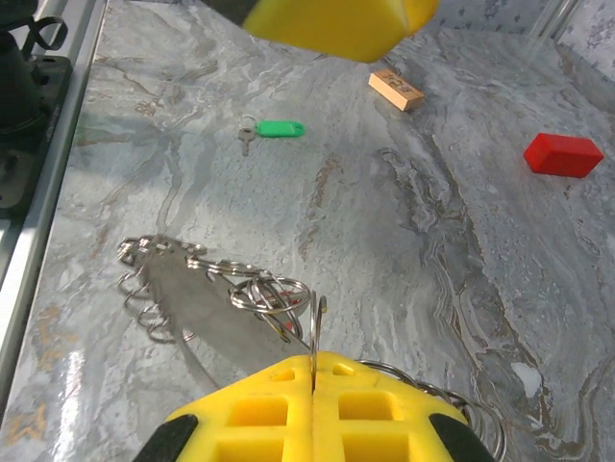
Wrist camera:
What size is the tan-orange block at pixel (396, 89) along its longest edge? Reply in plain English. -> Roughly 63 millimeters.
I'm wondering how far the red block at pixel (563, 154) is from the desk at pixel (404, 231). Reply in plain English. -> About 201 millimeters.
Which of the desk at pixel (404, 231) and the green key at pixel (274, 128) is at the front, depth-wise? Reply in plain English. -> The desk is in front.
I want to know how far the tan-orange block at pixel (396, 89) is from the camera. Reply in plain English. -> 414 millimeters or so.
